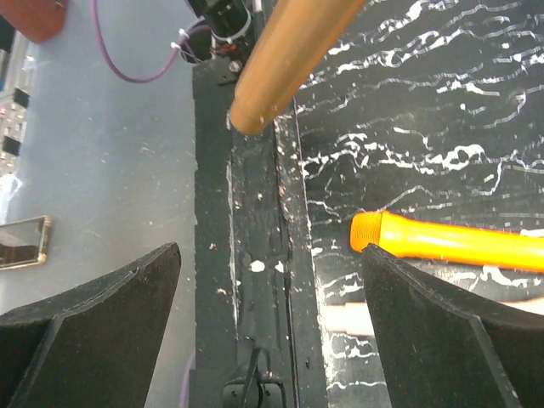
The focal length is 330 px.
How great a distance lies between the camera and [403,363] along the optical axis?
3.97 inches

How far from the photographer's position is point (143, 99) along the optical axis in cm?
55.5

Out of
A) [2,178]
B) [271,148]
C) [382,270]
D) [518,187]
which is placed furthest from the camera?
[2,178]

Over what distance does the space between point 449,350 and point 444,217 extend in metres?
0.315

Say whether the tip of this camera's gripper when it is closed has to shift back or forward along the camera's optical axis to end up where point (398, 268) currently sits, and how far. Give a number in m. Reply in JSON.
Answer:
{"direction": "back", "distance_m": 0.039}

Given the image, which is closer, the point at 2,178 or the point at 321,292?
the point at 321,292

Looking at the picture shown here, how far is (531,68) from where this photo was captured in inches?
14.55

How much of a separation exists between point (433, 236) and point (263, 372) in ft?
0.765

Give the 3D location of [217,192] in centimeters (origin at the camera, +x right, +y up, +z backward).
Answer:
(-7.5, 2.0, -45.5)

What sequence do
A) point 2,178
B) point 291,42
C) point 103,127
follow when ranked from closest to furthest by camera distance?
point 291,42 < point 103,127 < point 2,178

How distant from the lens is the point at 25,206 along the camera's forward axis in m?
0.575

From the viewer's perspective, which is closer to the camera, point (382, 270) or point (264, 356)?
point (382, 270)

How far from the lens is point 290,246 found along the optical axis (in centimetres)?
40.5

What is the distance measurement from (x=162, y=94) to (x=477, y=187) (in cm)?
47.1

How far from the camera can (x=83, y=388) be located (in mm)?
75

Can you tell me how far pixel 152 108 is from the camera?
21.33 inches

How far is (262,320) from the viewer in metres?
0.388

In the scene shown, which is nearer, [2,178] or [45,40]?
[2,178]

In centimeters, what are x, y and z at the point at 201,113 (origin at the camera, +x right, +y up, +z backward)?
(-10.8, 14.2, -50.5)

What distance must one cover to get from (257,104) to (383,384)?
0.299m

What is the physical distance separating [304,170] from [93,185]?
35.0 centimetres

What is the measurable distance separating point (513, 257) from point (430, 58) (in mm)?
259

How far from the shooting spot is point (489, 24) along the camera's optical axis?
400 mm

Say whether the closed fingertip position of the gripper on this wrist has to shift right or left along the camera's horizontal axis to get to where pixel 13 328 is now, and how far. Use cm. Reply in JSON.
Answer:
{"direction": "left", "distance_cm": 4.2}

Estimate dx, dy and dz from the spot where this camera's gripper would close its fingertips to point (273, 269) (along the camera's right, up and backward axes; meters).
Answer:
(0.002, -0.054, -0.253)

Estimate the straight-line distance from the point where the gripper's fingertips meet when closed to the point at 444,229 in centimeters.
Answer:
24.0

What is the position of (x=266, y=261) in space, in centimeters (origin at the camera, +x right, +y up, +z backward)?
(-0.7, -6.6, -40.8)
